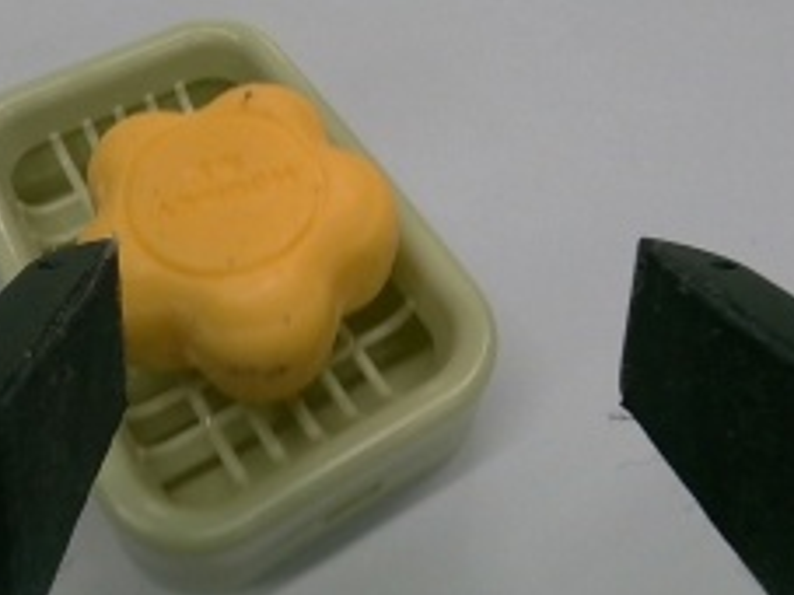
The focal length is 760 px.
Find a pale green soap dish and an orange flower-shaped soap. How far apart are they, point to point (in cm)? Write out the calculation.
Pale green soap dish: pixel (225, 526), depth ≈ 13.0 cm
Orange flower-shaped soap: pixel (246, 211), depth ≈ 14.1 cm
Gap across the image ≈ 5.5 cm
Depth gap = 14.1 − 13.0 = 1.1 cm
Distance = √(gap across the image² + depth gap²) = √(5.5² + 1.1²) = 5.6 cm
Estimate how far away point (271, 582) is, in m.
0.154
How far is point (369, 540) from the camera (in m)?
0.159
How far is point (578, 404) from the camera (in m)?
0.176
